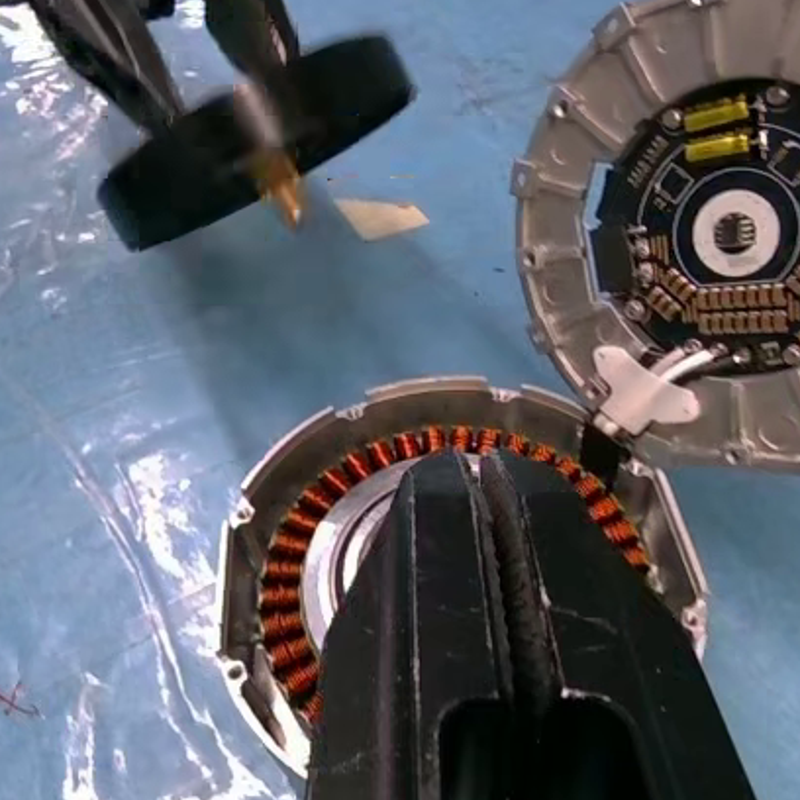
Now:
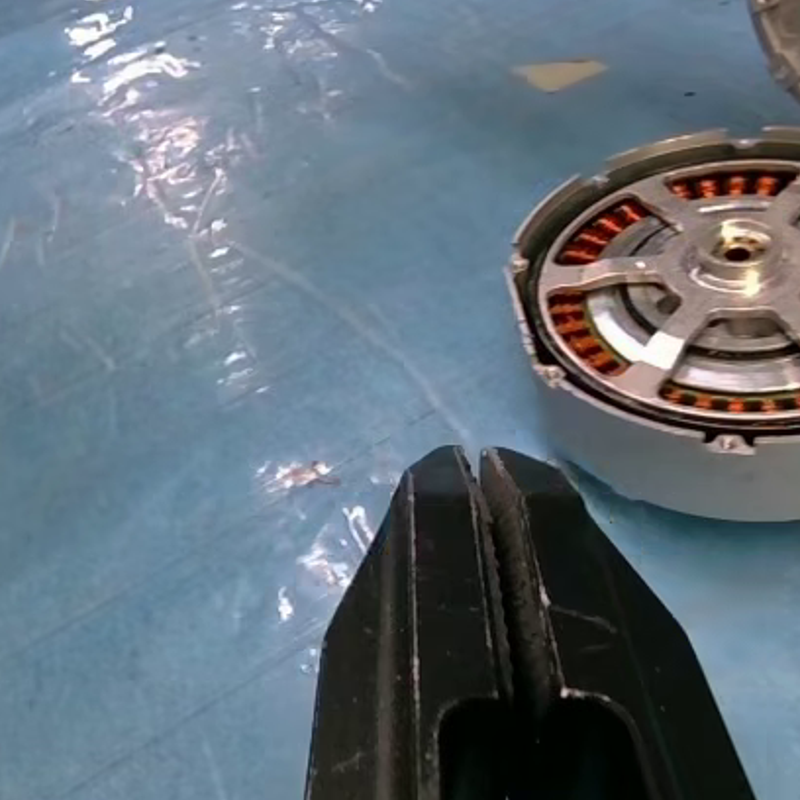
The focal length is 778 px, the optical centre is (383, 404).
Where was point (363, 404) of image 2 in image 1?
[88, 614]
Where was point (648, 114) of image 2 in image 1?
[456, 287]
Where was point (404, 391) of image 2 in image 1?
[135, 602]
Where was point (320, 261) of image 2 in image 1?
[88, 414]
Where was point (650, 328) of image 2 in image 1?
hidden
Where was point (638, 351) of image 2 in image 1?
hidden
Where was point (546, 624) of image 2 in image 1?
on the gripper
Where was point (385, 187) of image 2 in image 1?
[177, 329]
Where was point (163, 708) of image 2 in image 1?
out of view
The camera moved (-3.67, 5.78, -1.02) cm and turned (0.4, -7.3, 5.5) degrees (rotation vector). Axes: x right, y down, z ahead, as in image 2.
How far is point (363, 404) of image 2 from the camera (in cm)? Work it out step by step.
Same point in image 1: (88, 614)
Lens distortion: small
With the camera's turn undone = (88, 614) rotated by (-0.4, 7.3, -5.5) degrees = (217, 634)
Disparity in y = 634 - 404 = 230 px
Pixels from centre = 634 - 404 = 230 px
Depth = (focal length × move down - pixels from centre × move ahead) / disparity = (778 × 5.78 - 230 × (-1.02)) / 230 = (4496.84 - (-234.6)) / 230 = 4731.44 / 230 = 20.6 cm
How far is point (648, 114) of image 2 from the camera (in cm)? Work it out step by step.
Same point in image 1: (456, 287)
Lens distortion: small
With the camera's turn undone = (456, 287) rotated by (-0.4, 7.3, -5.5) degrees = (546, 279)
Disparity in y = 279 - 114 = 165 px
Pixels from centre = 279 - 404 = -125 px
Depth = (focal length × move down - pixels from centre × move ahead) / disparity = (778 × 5.78 - (-125) × (-1.02)) / 165 = (4496.84 - 127.5) / 165 = 4369.34 / 165 = 26.5 cm
